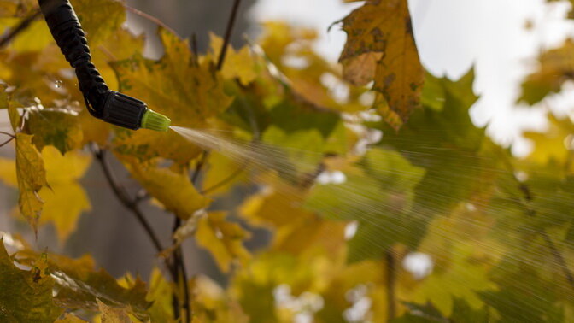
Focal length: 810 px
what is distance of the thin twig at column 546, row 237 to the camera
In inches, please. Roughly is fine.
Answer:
About 26 inches.
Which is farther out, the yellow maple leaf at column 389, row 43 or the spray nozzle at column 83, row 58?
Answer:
That would be the yellow maple leaf.
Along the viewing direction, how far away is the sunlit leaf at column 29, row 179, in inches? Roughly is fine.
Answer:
Looks like 21 inches.
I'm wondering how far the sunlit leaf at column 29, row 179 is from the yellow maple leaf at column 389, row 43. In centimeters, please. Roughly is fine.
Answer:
27 centimeters or so.
